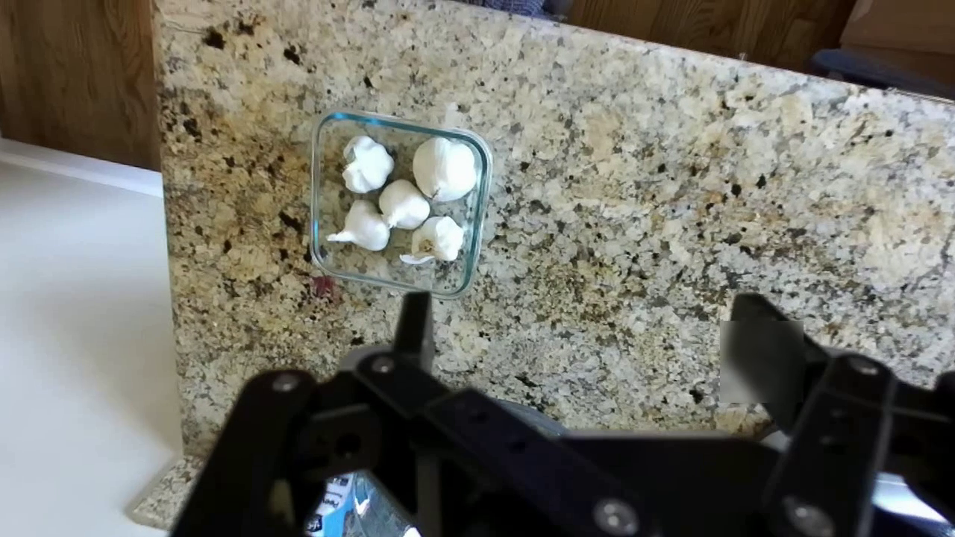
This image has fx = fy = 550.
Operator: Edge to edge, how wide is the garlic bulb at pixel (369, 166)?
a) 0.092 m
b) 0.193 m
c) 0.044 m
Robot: c) 0.044 m
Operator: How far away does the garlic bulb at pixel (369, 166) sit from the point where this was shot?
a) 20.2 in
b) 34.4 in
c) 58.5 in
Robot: a) 20.2 in
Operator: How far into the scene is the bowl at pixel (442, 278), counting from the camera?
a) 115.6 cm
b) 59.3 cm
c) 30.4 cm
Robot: b) 59.3 cm
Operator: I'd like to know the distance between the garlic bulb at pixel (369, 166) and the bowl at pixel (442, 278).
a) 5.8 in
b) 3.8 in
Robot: a) 5.8 in
